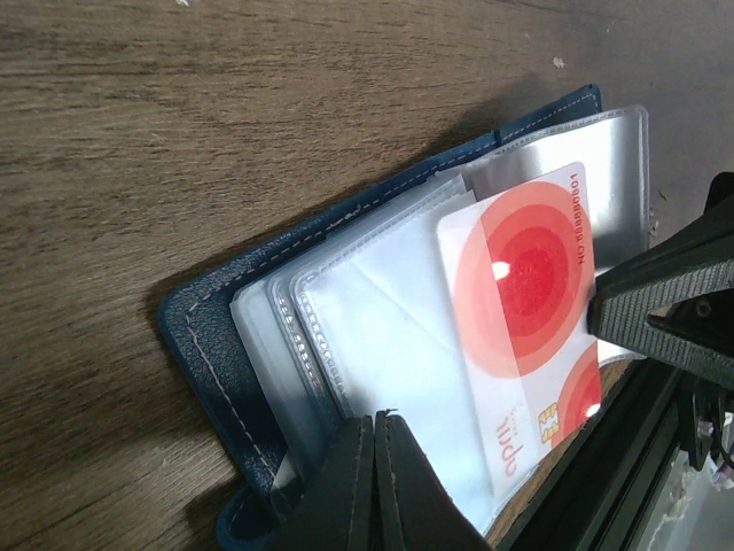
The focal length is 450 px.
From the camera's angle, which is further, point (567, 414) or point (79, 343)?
point (567, 414)

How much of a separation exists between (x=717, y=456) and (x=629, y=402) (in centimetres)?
16.3

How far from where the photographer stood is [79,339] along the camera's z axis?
0.069m

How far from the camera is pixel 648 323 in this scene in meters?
0.135

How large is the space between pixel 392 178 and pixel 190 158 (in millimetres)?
48

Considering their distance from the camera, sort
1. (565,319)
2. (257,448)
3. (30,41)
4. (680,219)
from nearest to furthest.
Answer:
(30,41) → (257,448) → (565,319) → (680,219)

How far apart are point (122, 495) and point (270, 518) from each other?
0.098 ft

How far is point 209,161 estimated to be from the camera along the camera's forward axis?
83 mm

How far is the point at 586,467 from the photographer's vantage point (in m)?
0.229

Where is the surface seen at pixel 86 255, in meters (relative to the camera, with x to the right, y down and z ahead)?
(-0.044, -0.004, 0.069)

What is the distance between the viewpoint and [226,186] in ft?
0.279

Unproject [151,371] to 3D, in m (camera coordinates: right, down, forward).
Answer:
(-0.038, 0.016, 0.076)

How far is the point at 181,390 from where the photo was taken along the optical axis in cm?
8.0

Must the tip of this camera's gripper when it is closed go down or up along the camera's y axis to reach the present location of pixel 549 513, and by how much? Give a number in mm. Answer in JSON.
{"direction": "down", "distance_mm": 72}

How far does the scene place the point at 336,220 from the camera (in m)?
0.099

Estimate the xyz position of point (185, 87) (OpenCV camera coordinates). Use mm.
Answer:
(-33, -34, 79)

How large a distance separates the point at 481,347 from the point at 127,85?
0.095 meters

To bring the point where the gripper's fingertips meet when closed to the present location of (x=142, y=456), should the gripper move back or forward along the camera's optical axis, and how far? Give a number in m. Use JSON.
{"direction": "back", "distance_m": 0.020}

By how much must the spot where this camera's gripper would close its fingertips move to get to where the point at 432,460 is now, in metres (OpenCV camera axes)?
(0.014, 0.009, 0.014)

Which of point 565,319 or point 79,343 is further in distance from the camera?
point 565,319

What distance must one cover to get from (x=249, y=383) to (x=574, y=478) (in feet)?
0.662

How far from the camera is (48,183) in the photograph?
0.216 feet

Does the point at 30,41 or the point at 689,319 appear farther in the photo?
the point at 689,319

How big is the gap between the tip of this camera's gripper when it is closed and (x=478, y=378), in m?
0.037

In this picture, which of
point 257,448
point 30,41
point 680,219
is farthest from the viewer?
point 680,219

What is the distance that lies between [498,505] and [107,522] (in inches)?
4.02

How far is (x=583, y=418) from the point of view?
0.151 metres
